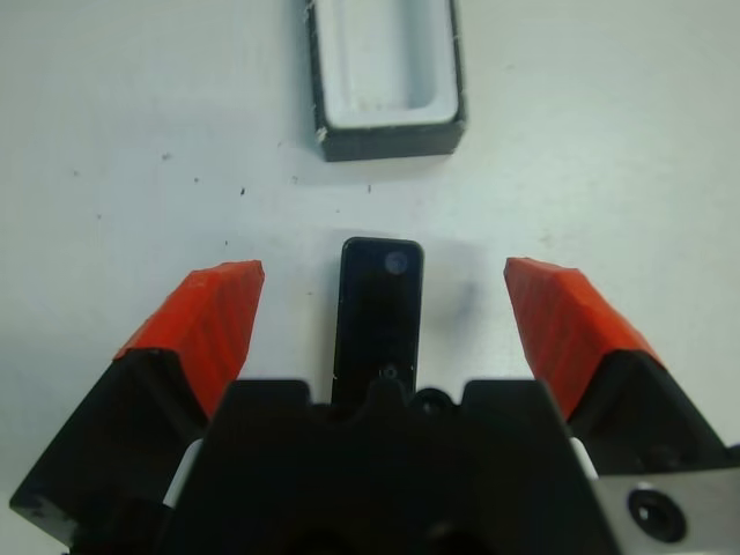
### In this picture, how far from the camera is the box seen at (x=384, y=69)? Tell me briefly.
The z-distance from the camera to the box seen at (x=384, y=69) is 13 cm.

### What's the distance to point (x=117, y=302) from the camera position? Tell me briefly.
From the viewpoint of this photo, point (x=117, y=302) is 13 cm away.

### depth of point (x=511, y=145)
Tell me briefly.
Point (x=511, y=145) lies at roughly 13 cm from the camera.

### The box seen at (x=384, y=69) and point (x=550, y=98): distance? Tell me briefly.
distance from the box seen at (x=384, y=69) to point (x=550, y=98) is roughly 6 cm

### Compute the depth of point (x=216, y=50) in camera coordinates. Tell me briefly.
The estimated depth of point (x=216, y=50) from the camera is 13 cm.

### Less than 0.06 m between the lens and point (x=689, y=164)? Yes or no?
No

